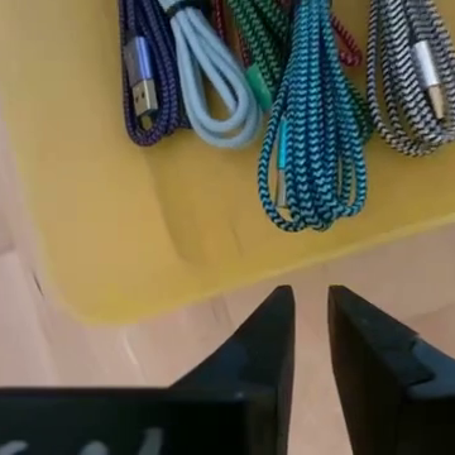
Question: Imagine wiping the image blank with a sideways stroke beginning at the right border. Does the metal-tipped plug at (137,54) vanish ahead of the centre point? Answer in JSON.
Answer: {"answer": "no"}

Question: Moving sideways, through which edge could the metal-tipped plug leave the frame after the shorter trip: left or right? Answer in JSON.
Answer: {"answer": "left"}

Question: If this photo were flipped vertically, which side would the yellow tray at (159,235) be on, left or right? Answer in JSON.
Answer: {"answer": "left"}

